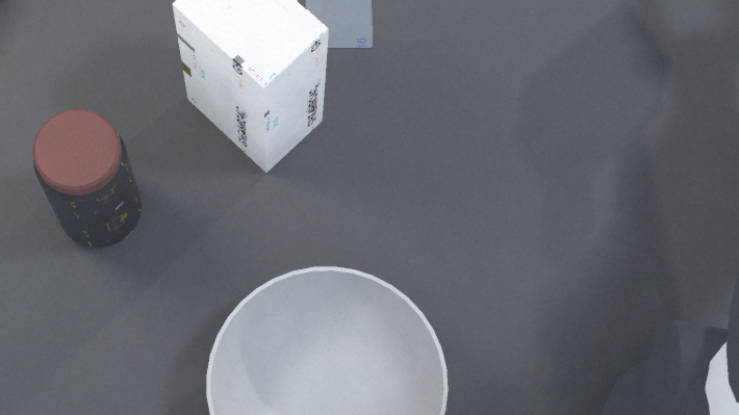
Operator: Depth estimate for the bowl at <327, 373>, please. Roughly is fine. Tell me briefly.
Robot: Somewhere near 102 centimeters.
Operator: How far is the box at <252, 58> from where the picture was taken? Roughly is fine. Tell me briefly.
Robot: 92 centimeters or so.
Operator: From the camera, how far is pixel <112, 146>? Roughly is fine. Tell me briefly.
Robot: 93 centimeters.
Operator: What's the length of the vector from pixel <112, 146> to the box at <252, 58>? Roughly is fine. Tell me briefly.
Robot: About 11 centimeters, straight-line.
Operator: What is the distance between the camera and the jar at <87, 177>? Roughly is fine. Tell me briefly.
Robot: Depth: 92 centimeters.
